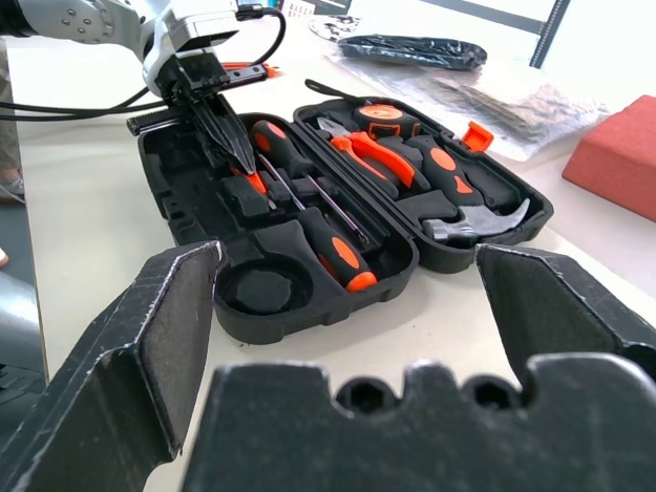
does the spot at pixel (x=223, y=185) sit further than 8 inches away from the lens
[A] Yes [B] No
A
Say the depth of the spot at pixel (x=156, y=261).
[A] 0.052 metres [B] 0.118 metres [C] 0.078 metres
C
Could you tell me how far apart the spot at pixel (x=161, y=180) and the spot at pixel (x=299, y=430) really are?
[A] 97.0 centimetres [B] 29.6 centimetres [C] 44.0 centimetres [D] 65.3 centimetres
B
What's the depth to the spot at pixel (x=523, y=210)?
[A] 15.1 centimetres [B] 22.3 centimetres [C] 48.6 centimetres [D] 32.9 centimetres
D
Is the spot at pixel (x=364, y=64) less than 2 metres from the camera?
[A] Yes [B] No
A
